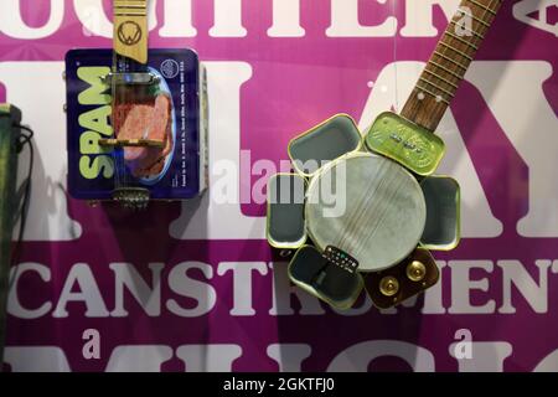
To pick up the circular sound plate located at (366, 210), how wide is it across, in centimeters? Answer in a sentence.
The circular sound plate located at (366, 210) has a width of 16.5 centimeters.

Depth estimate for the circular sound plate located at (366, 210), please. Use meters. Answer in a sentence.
The z-distance from the camera to the circular sound plate located at (366, 210) is 1.212 meters.

